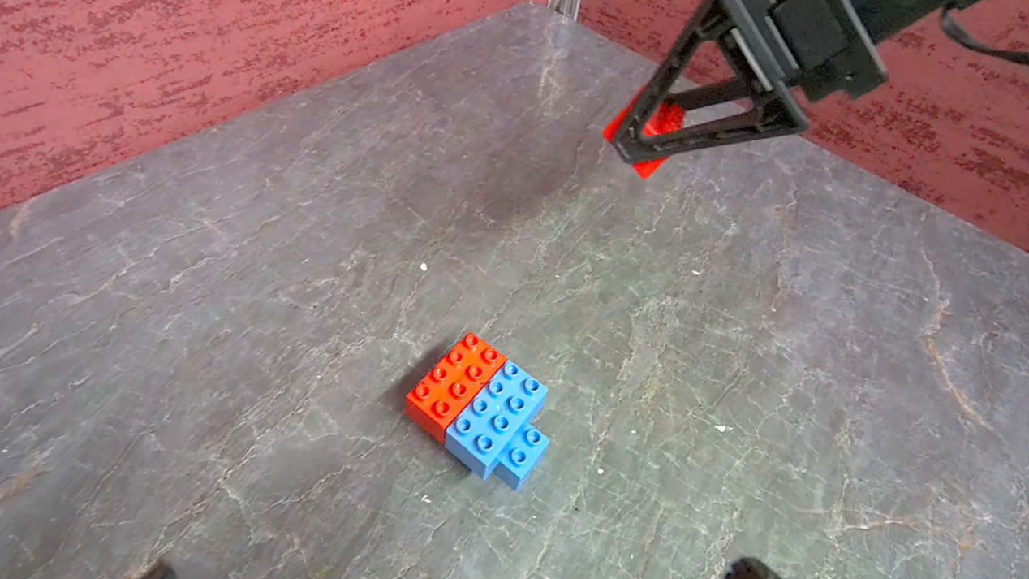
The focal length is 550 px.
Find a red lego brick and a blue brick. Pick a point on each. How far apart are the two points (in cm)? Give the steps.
Red lego brick: pixel (441, 396), depth ≈ 33.6 cm
Blue brick: pixel (527, 447), depth ≈ 33.7 cm
Difference in the image plane ≈ 6.1 cm
Depth difference = 33.7 − 33.6 = 0.1 cm
Total distance = √(difference in the image plane² + depth difference²) = √(6.1² + 0.1²) = 6.1 cm
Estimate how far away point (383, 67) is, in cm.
65.1
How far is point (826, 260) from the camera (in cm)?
48.9
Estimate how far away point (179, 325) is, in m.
0.403
